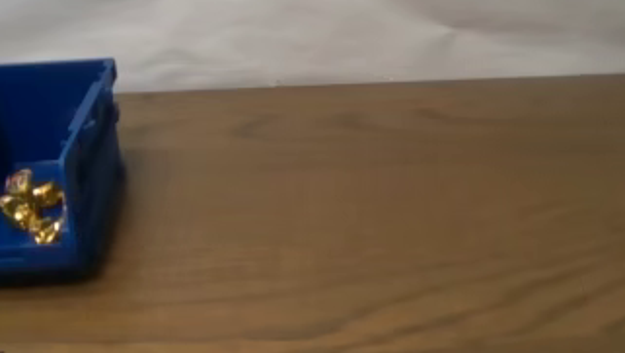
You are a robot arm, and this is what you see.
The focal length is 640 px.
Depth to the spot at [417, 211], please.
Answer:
Maybe 433 mm.
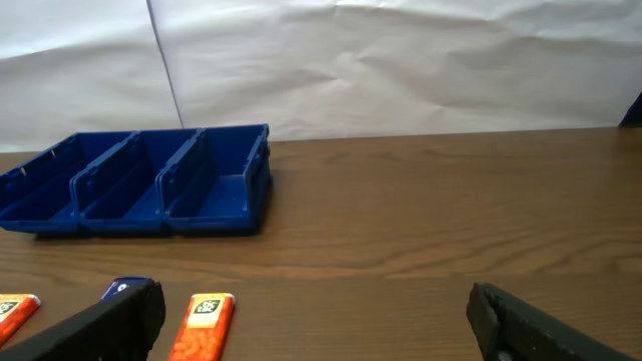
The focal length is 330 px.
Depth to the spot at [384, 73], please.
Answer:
Maybe 541 mm.
